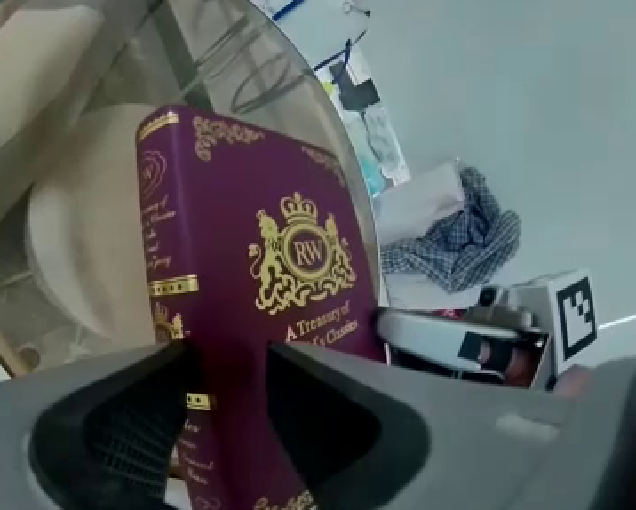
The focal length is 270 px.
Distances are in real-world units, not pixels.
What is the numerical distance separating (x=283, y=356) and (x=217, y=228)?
64 millimetres

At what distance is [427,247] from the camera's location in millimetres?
637

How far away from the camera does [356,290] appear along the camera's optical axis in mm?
192

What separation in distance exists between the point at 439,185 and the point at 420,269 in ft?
0.68

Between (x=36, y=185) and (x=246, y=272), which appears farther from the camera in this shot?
(x=36, y=185)

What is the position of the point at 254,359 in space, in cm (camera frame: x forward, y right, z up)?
(12.6, -2.8, -5.2)

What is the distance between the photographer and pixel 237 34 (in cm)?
35.3

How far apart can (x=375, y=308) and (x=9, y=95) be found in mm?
380

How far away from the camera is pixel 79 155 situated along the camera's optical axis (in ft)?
0.90

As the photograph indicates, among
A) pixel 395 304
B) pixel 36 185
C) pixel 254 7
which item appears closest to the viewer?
pixel 36 185

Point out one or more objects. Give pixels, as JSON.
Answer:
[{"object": "book", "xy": [267, 294]}]

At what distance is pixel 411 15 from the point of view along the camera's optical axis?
0.58 meters

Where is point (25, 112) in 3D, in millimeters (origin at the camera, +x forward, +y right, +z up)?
(132, -271, 131)

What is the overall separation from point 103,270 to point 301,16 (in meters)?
0.69

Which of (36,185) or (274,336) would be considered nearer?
(274,336)

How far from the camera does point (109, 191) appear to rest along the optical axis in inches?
12.63

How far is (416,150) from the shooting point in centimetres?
73.4

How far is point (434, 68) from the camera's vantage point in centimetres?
62.6
